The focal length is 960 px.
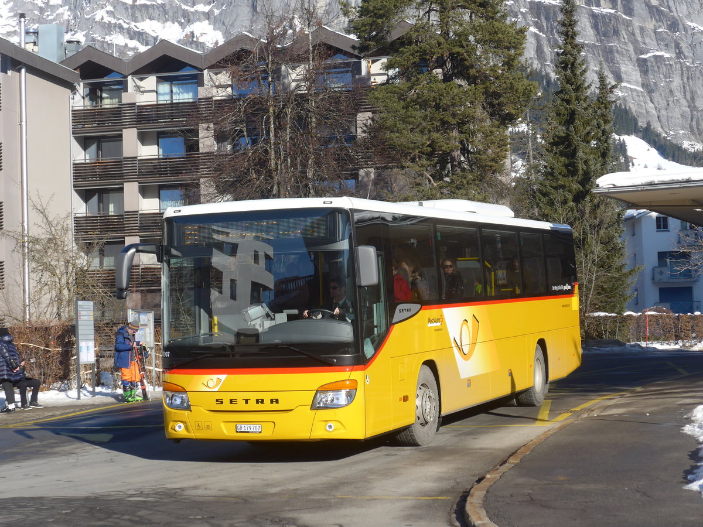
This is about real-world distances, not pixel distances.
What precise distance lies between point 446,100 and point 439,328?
30390 millimetres

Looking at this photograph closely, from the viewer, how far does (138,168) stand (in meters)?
52.5

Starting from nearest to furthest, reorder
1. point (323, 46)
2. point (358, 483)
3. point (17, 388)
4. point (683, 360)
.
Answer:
point (358, 483) → point (17, 388) → point (683, 360) → point (323, 46)

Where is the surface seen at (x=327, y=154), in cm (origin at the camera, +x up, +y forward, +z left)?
(441, 3884, 96)

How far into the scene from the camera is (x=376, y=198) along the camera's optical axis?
44500mm

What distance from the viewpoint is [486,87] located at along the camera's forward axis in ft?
141

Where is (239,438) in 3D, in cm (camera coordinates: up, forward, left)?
(-188, 1023, 120)

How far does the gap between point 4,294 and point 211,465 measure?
3362 cm

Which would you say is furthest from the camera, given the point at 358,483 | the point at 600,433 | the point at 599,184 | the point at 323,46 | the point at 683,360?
the point at 323,46

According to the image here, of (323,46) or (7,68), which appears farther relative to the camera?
(7,68)

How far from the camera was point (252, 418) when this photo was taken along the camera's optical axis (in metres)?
10.2

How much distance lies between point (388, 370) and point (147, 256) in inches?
1679

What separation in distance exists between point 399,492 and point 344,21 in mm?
50270

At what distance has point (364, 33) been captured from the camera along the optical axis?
1759 inches

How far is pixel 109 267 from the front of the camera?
174ft

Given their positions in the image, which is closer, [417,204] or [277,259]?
[277,259]

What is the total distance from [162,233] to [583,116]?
42.6 m

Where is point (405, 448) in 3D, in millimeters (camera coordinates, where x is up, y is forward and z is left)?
(-2241, 11555, -655)

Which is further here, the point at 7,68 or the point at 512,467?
the point at 7,68

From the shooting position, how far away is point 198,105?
47156 millimetres

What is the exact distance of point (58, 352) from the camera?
23.7 m

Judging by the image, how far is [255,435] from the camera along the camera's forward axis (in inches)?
400

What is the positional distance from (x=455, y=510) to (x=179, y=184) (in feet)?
148
